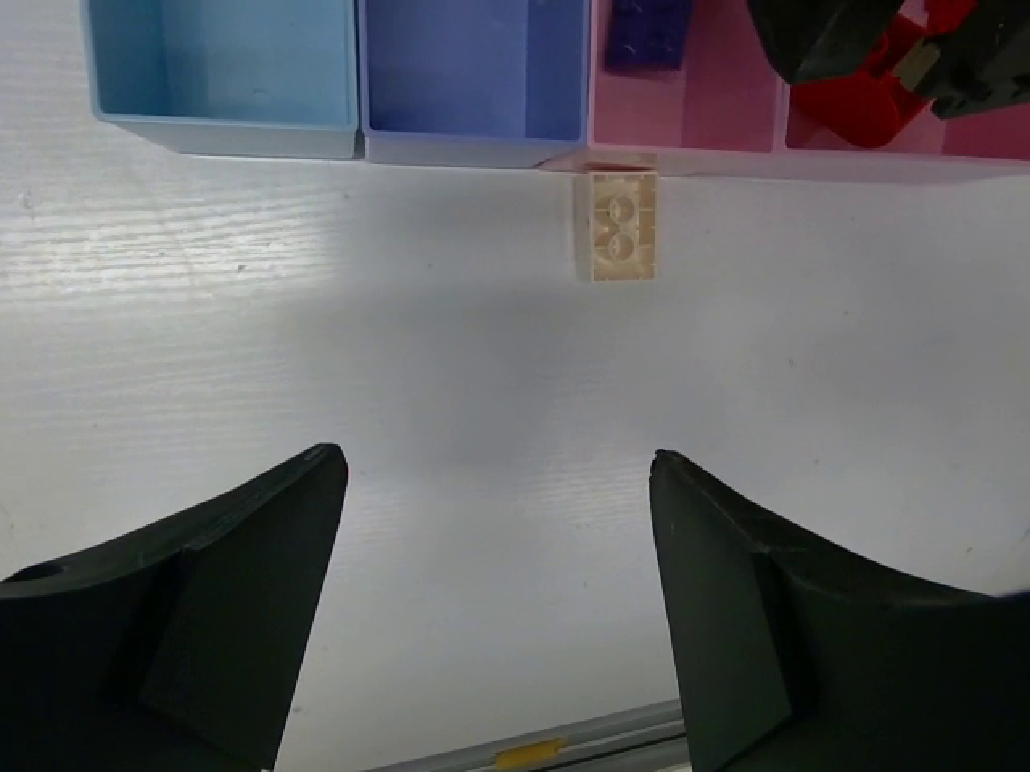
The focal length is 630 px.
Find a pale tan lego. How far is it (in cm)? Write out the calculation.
Pixel: (617, 201)
Edges: (576, 226), (655, 226)
Size in pixels = 655 - 576 = 79 px
Actual size ~ 3.5 cm
Distance from the camera = focal length * actual size / size in pixels = 630 * 3.5 / 79 = 27.9 cm
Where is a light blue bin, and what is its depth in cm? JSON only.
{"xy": [201, 76], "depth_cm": 24.1}
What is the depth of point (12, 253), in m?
0.242
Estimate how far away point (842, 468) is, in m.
0.360
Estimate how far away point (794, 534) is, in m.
0.092
